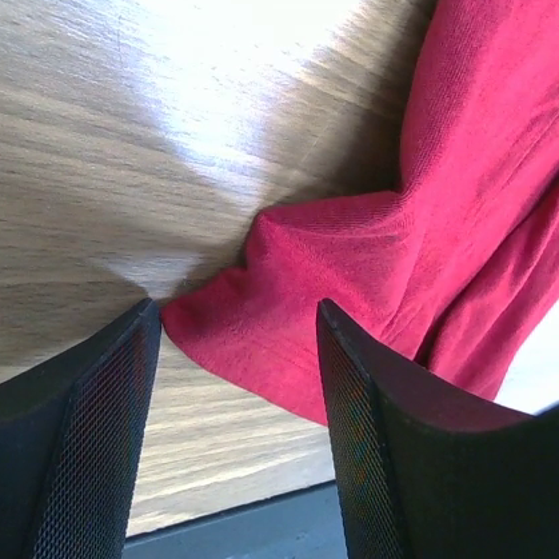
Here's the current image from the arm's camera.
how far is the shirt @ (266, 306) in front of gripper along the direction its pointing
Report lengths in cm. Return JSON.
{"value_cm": 0.8}
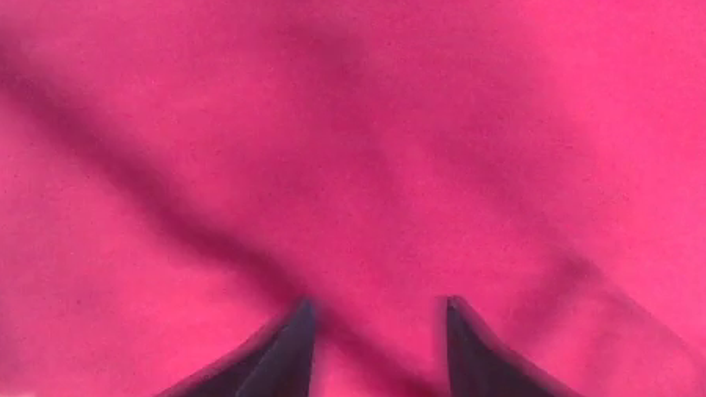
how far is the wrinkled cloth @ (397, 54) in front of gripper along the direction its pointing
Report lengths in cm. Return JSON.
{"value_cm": 5.4}
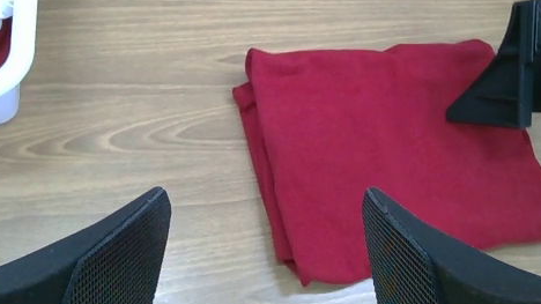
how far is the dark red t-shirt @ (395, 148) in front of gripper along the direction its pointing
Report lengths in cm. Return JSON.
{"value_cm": 18.5}
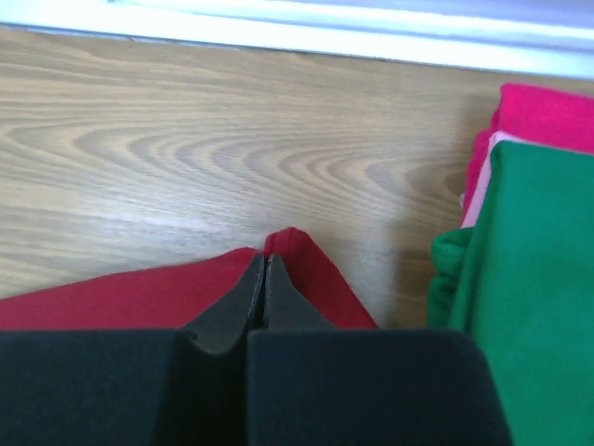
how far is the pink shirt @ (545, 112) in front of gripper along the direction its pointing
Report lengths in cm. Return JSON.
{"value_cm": 5.4}
